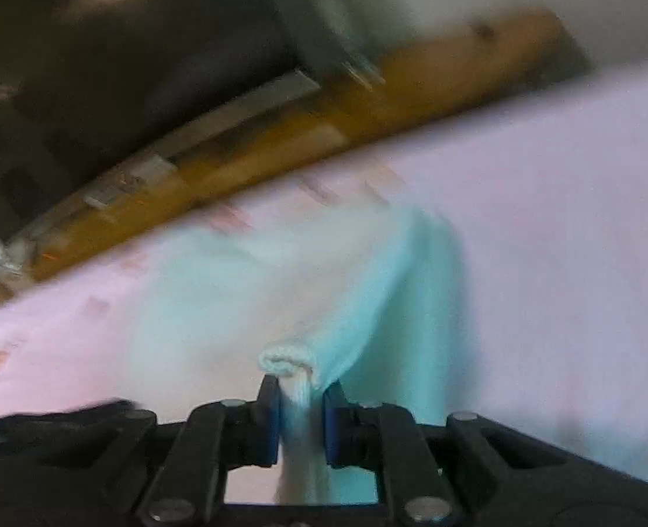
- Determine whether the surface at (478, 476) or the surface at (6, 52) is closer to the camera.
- The surface at (478, 476)
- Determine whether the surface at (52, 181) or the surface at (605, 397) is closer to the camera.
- The surface at (605, 397)
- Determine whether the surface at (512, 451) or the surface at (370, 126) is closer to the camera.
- The surface at (512, 451)
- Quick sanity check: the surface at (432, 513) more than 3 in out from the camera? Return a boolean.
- False
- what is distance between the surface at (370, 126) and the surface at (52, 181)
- 34.0 in
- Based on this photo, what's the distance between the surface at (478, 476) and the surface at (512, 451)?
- 0.5 in
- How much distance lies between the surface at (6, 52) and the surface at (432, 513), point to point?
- 45.4 in
